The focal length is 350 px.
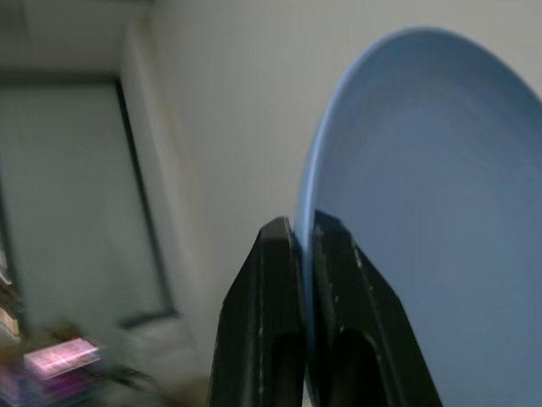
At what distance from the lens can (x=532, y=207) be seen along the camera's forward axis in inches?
6.71

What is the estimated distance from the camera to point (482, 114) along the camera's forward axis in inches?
6.51

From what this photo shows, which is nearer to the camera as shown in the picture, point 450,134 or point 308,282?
point 308,282

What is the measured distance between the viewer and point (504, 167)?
17.3 centimetres

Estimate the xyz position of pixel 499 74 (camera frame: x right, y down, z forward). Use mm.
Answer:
(104, -59, 158)

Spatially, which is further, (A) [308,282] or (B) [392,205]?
(B) [392,205]

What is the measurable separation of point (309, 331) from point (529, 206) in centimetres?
15.6

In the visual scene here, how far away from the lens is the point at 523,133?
0.174 m

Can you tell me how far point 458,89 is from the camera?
0.153m

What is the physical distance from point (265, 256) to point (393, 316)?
0.087 ft

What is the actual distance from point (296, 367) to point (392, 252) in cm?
7.5

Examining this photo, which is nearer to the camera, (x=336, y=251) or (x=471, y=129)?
(x=336, y=251)

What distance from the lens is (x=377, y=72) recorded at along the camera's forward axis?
0.389 ft

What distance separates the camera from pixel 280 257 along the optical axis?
0.071 meters

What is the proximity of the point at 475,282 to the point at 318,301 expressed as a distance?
0.344 ft

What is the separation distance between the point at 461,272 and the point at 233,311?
11.4 centimetres

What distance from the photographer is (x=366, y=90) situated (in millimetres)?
118

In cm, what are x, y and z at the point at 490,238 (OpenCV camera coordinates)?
(9.8, 1.6, 15.5)

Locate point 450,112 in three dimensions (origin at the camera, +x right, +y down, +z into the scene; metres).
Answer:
(0.081, -0.041, 0.156)

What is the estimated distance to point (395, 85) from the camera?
0.423 ft

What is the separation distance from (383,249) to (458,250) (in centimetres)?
4.3
